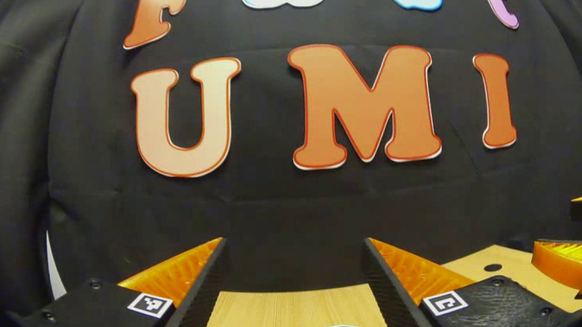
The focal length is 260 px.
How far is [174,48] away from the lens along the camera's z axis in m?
0.503

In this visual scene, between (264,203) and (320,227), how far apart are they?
13.3 centimetres

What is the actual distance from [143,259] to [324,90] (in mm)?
662

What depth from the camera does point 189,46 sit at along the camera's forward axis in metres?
0.502

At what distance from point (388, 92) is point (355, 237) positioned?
0.372m

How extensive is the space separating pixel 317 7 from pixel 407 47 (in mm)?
246

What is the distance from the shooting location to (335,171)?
519mm

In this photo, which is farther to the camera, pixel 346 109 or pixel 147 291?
pixel 346 109

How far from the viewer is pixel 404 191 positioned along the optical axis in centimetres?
52.5

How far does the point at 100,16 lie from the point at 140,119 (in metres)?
0.476

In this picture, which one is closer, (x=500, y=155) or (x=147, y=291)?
(x=147, y=291)

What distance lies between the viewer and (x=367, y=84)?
51.2cm

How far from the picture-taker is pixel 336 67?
498 mm

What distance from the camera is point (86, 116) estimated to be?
51.6 cm

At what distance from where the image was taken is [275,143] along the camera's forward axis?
51.6 centimetres

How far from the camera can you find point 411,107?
50.5 cm

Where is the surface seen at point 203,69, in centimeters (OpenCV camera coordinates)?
(-19.6, -23.1, 49.7)

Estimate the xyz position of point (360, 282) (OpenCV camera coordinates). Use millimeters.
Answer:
(170, 344, 554)

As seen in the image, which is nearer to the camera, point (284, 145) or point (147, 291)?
point (147, 291)

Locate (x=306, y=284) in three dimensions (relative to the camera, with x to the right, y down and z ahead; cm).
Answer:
(3.8, 34.0, 55.6)

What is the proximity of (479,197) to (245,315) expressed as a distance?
668 millimetres
